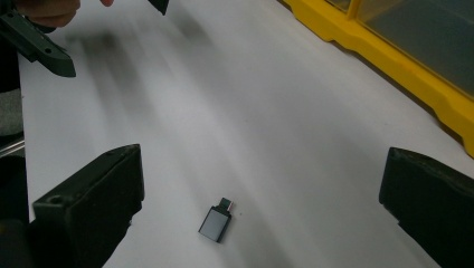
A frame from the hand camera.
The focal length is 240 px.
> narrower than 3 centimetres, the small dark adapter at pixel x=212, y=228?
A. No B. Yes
B
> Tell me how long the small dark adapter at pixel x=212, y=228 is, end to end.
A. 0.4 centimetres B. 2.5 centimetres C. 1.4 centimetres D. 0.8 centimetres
B
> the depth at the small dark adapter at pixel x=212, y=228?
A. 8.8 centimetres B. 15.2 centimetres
B
